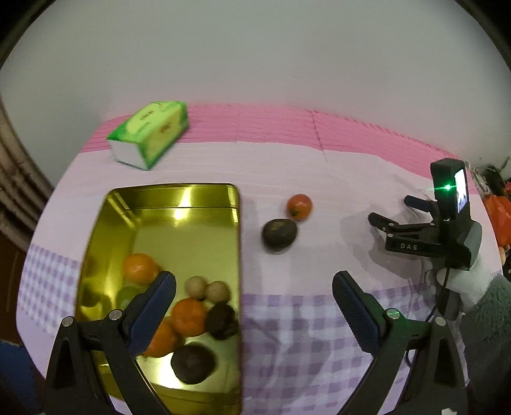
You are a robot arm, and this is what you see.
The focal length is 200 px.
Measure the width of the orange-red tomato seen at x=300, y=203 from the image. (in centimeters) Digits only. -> 3.1
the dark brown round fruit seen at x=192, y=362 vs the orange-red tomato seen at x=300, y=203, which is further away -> orange-red tomato
